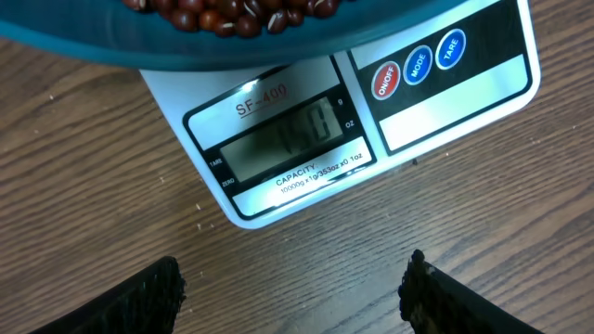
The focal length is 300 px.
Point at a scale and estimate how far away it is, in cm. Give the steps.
Position in the image: (293, 130)
Edge pixels: (187, 152), (539, 76)
Size in pixels = √((539 − 187)² + (152 − 76)²) = 360 px
True size ≈ 15.6 cm
Distance = focal length × true size ÷ size in pixels = 300 × 15.6 ÷ 360 = 13.0 cm
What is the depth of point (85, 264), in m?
0.163
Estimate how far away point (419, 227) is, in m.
0.159
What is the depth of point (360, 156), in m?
0.136
